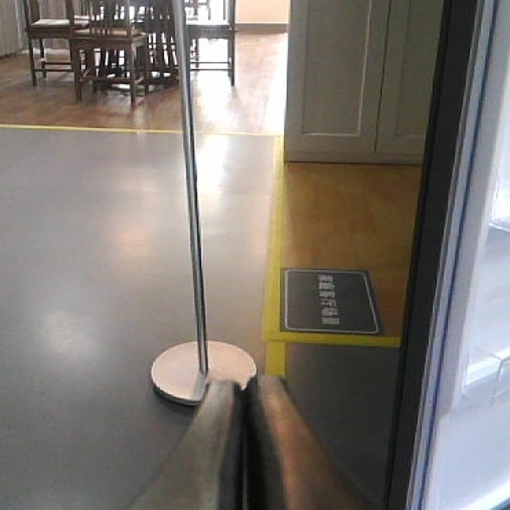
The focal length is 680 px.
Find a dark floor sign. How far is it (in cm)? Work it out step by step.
Location: (330, 302)
Endpoints: (282, 299), (374, 302)
Apparent size = sqrt((374 - 282)^2 + (302 - 299)^2) = 92 px
Physical size ≈ 29.2 cm
Depth = focal length * physical size / apparent size = 680 * 29.2 / 92 = 215.8 cm
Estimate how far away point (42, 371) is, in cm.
180.0
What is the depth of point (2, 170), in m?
3.456
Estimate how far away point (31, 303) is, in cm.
214.5
